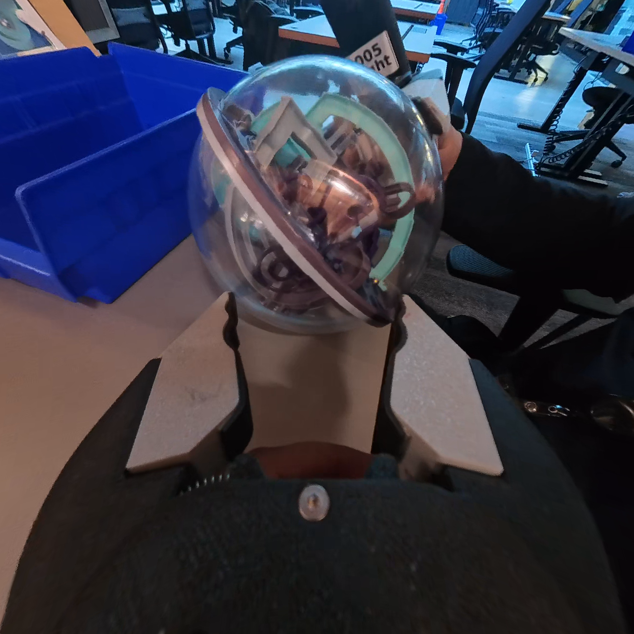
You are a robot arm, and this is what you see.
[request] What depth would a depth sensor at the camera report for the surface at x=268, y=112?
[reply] 0.111m
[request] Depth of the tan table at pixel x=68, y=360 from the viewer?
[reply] 0.188m
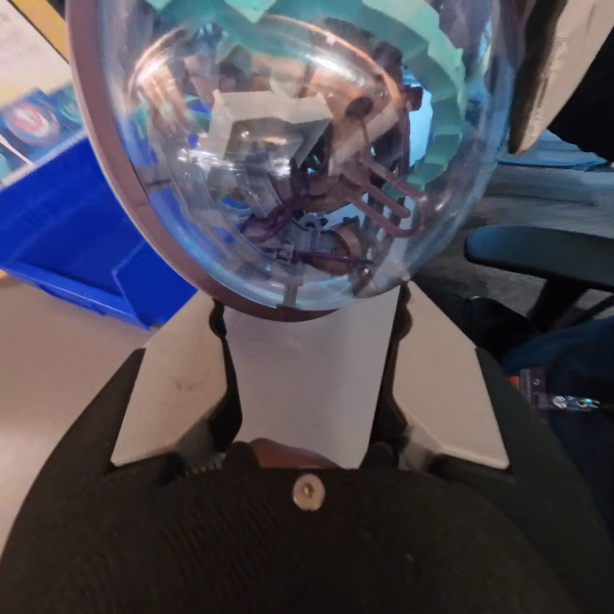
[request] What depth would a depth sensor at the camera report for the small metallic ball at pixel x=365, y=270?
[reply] 0.096m
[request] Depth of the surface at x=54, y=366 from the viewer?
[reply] 0.288m
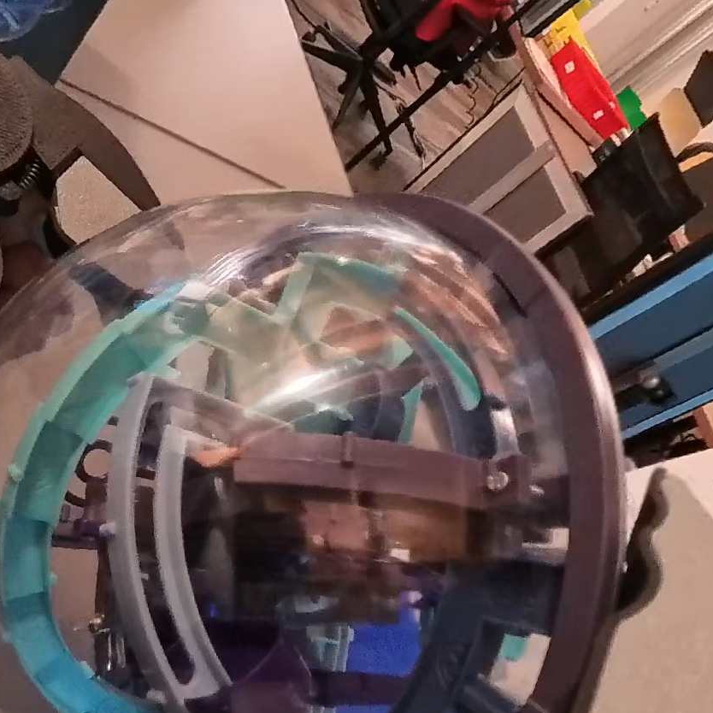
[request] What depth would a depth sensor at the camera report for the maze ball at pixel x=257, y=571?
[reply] 0.107m
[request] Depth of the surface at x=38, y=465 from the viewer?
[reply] 0.112m
